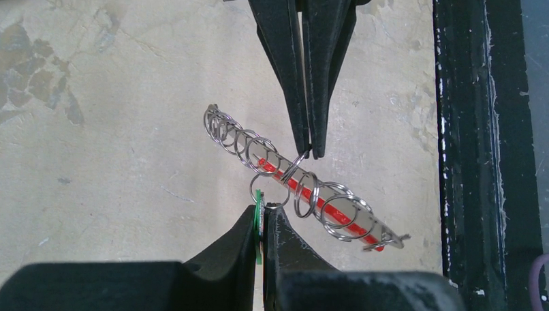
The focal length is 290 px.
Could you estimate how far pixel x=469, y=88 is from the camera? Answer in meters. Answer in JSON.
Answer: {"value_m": 0.335}
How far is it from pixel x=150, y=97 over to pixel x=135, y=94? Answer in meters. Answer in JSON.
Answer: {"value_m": 0.014}
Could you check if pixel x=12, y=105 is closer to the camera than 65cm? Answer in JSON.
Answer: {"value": true}
